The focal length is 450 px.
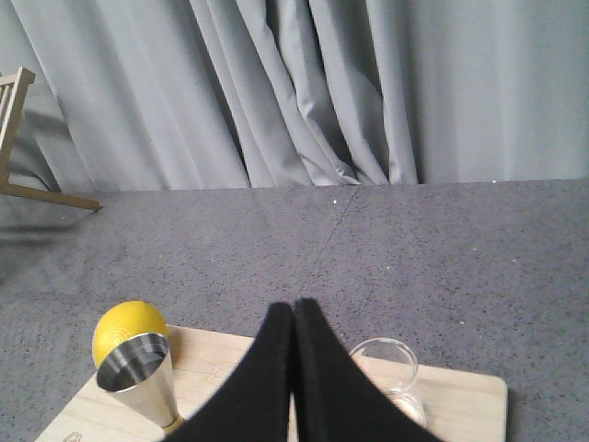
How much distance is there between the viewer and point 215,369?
42.0cm

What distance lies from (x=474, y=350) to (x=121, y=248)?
1.794 ft

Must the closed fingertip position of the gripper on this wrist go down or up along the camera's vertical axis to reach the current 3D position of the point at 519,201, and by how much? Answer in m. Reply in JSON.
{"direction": "up", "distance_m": 0.044}

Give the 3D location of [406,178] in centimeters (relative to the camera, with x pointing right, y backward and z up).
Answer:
(15.6, -65.0, 4.8)

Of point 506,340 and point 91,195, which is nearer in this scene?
point 506,340

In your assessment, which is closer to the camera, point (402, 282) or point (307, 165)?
point (402, 282)

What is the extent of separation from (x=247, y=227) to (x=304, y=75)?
233 mm

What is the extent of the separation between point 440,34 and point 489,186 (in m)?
0.20

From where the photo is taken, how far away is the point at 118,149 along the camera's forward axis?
0.86m

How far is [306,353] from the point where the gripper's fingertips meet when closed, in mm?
31

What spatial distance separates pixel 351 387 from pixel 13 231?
39.46 inches

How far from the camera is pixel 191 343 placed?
0.46 m

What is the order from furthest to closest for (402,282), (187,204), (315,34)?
1. (187,204)
2. (315,34)
3. (402,282)

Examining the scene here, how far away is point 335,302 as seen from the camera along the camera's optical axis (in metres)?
0.48

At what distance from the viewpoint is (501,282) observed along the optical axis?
1.467 ft

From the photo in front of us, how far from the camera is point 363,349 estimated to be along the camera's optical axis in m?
0.32

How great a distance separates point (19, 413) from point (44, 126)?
0.61 metres

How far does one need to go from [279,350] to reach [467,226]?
49.3 centimetres

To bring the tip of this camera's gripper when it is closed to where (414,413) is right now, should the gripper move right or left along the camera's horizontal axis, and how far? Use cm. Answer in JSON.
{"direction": "right", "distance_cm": 8.4}

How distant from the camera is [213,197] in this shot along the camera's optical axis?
2.585ft

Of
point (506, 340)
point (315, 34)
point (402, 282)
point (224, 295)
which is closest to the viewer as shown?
point (506, 340)

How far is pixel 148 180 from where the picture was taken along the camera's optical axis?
2.907 feet

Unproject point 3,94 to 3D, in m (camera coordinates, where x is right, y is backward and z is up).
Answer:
(-0.506, -0.780, 0.200)

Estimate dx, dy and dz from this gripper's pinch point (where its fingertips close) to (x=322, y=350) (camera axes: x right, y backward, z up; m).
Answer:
(0.004, 0.030, 0.005)

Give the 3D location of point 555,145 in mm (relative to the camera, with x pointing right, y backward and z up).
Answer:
(314, -553, 80)

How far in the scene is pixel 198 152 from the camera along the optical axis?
78.9cm

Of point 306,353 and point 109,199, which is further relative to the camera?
point 109,199
